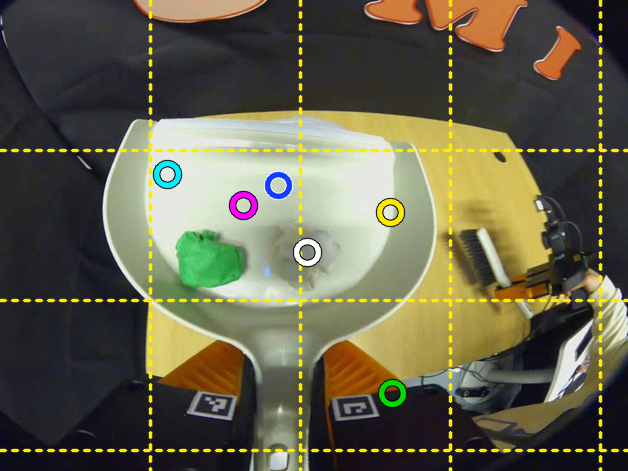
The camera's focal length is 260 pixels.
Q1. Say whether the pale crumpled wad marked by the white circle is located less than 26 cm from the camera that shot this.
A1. Yes

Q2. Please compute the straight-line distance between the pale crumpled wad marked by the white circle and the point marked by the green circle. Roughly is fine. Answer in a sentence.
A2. The Euclidean distance from the pale crumpled wad marked by the white circle to the point marked by the green circle measures 11 cm.

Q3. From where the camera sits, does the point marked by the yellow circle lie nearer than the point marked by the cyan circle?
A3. No

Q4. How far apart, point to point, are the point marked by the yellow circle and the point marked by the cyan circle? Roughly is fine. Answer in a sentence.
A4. A straight line from the point marked by the yellow circle to the point marked by the cyan circle would be 16 cm long.

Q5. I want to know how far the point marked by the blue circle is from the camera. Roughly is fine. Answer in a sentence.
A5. The distance from the camera to the point marked by the blue circle is 16 cm.

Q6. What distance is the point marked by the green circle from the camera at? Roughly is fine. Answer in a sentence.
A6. The point marked by the green circle appears at a camera distance of 8 cm.

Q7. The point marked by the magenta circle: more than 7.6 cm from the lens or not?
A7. Yes

